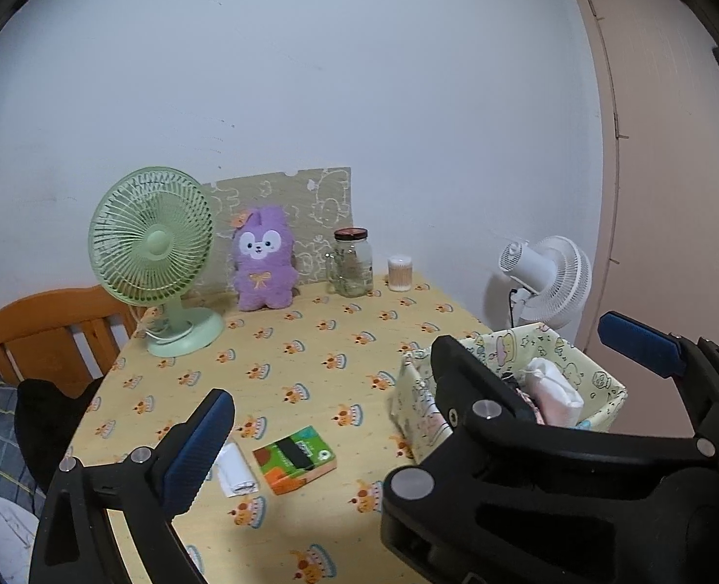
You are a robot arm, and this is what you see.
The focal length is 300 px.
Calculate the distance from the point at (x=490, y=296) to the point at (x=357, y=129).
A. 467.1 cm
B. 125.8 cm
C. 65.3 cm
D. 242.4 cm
C. 65.3 cm
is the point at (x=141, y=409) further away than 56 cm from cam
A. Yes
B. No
B. No
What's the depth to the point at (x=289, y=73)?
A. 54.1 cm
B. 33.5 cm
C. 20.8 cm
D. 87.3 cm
A. 54.1 cm
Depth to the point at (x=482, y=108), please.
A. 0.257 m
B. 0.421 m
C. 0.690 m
C. 0.690 m
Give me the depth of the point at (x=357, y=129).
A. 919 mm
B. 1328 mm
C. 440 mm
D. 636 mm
D. 636 mm
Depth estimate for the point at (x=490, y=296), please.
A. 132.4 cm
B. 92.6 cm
B. 92.6 cm
